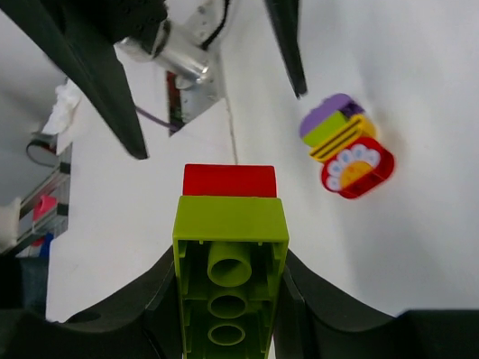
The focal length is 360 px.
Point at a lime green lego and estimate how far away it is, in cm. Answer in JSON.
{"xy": [231, 240], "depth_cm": 9.8}
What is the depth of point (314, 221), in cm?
37.4
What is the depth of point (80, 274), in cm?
71.0
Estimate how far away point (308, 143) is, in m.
0.364
